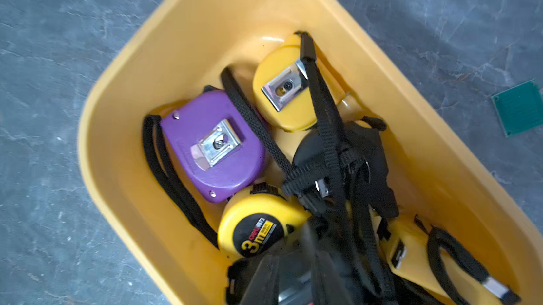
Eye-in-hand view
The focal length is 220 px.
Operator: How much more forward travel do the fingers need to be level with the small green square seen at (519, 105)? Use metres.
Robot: 0.093 metres
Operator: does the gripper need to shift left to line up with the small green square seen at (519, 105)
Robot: No
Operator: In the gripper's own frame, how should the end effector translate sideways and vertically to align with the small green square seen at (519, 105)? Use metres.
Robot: 0.161 metres right, then 0.042 metres up
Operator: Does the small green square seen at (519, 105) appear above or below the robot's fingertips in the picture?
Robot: Above
